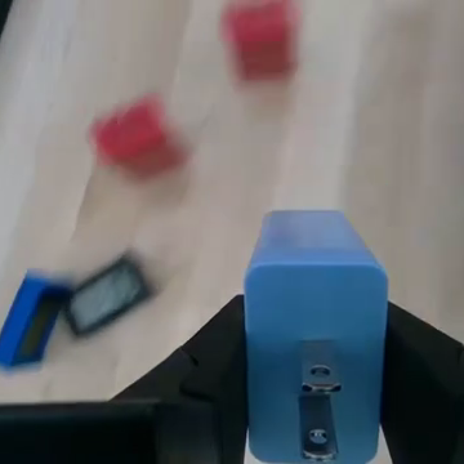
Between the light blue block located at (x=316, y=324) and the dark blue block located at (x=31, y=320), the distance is 0.251 m.
